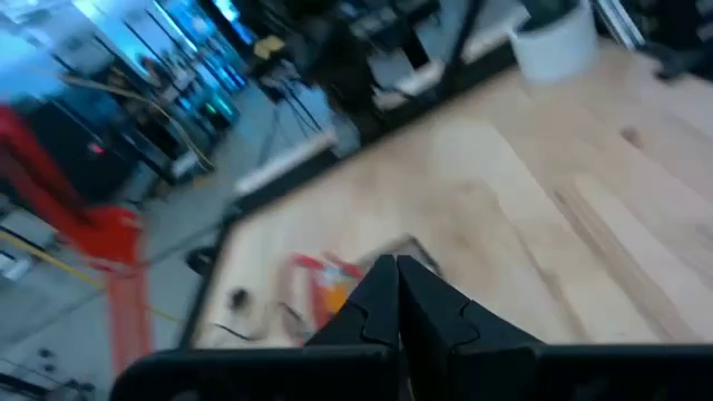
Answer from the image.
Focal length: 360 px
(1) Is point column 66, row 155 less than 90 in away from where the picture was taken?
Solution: No
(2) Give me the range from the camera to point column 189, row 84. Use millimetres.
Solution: Depth: 4296 mm.
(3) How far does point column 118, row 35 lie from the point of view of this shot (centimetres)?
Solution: Somewhere near 394.5 cm.
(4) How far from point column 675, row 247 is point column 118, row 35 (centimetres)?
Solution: Just about 505.4 cm.
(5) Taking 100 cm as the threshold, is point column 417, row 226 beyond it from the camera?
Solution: No
